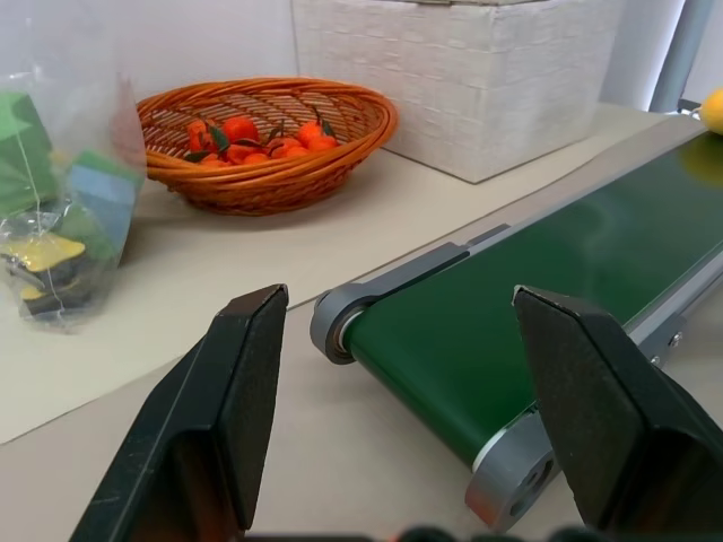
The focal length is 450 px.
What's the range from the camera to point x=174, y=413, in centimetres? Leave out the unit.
6.1
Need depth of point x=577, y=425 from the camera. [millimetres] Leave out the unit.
76
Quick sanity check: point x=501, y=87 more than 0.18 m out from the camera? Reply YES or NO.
YES
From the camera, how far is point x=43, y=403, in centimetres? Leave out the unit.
23.3
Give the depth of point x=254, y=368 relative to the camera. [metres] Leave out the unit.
0.074
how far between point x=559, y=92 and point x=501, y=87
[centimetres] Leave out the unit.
10.8
